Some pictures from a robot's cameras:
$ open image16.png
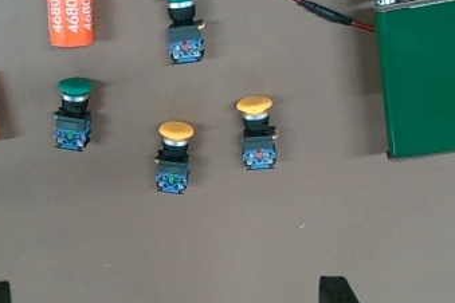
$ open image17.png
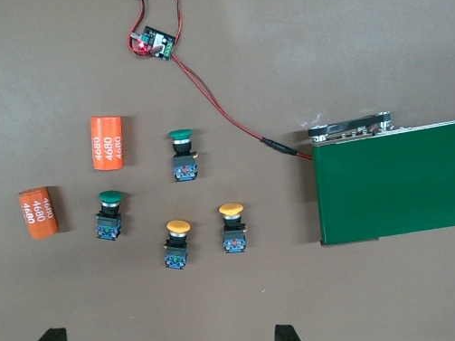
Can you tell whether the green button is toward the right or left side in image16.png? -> left
